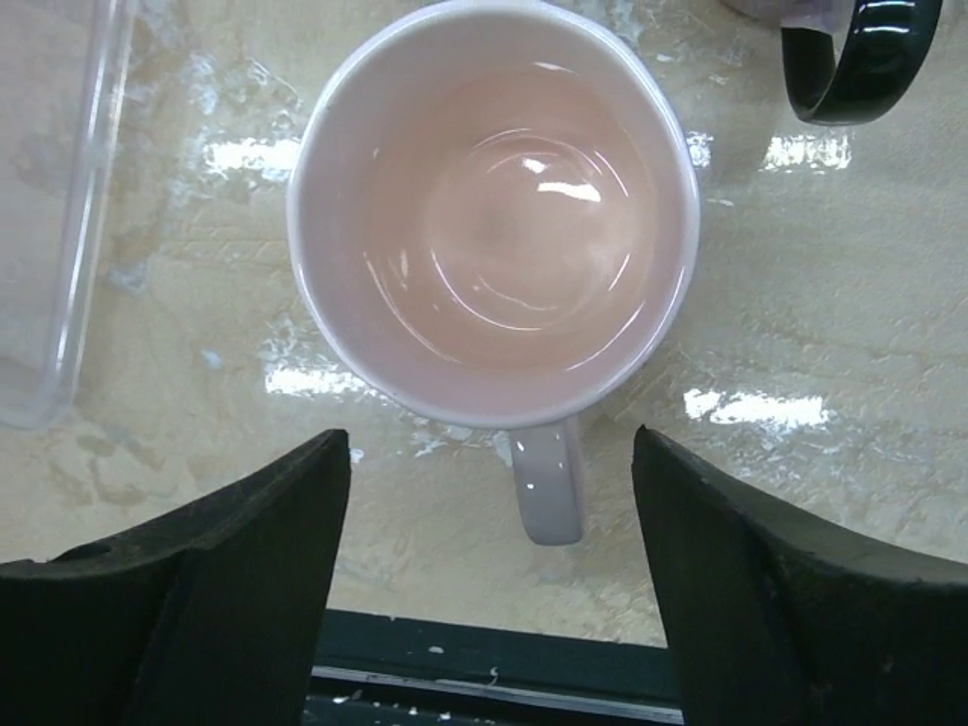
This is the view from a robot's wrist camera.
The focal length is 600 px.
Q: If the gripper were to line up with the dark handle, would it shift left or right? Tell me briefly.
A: Right, that's it.
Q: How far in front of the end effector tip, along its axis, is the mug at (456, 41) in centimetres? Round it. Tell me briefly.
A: Roughly 5 centimeters.
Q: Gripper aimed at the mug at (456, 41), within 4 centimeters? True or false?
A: False
